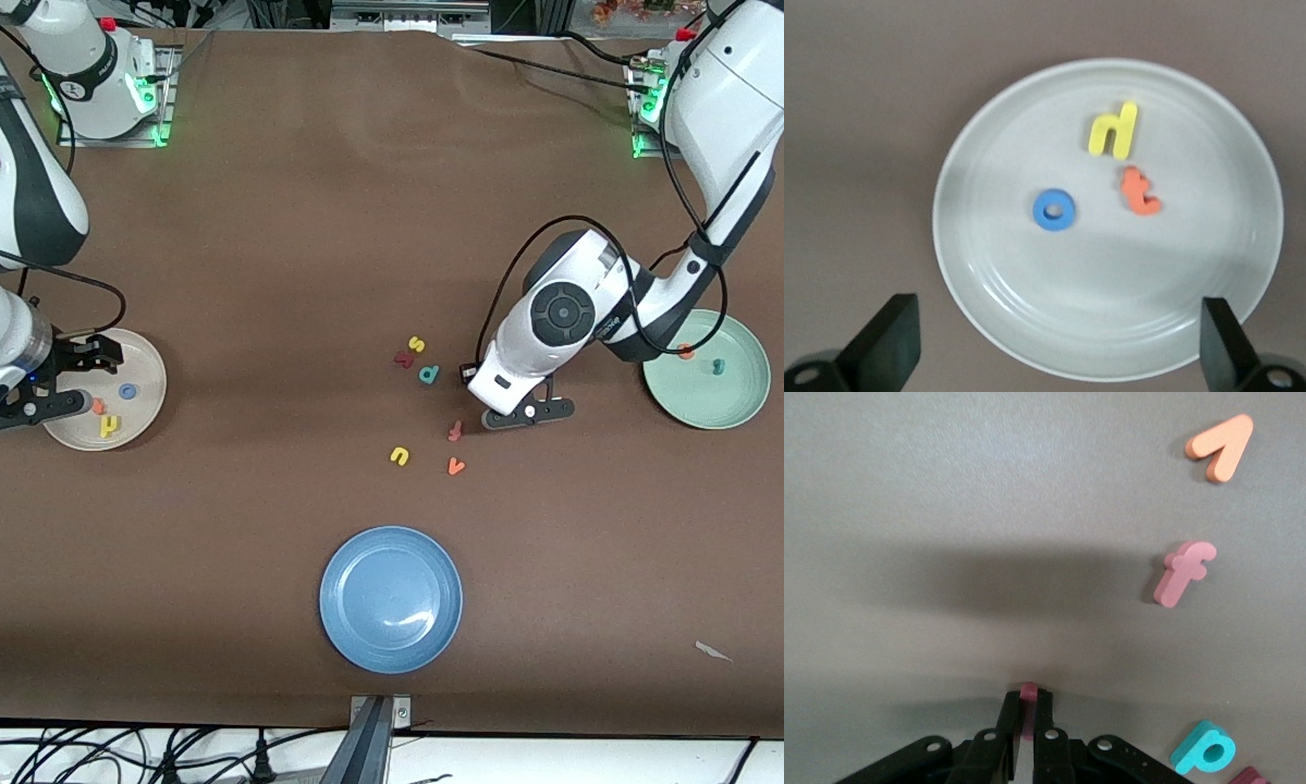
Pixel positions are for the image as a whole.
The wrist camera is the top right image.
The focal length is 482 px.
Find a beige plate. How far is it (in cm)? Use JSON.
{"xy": [1105, 299], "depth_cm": 30.7}
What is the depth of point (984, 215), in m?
0.289
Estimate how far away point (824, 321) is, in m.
0.319
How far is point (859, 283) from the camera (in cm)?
31.2
